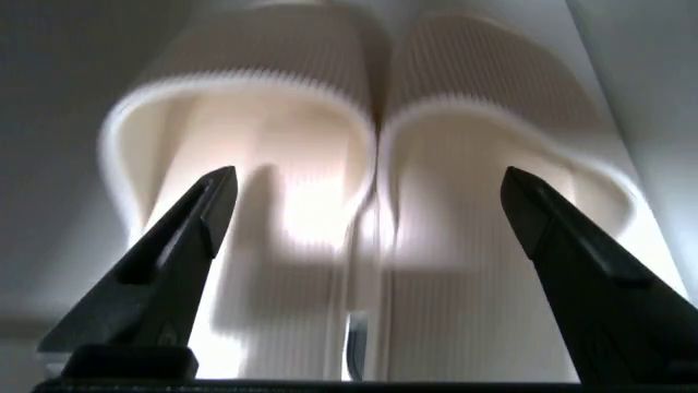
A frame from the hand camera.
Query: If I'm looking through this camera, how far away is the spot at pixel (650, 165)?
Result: 0.231 meters
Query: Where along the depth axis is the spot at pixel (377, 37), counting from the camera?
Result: 0.218 meters
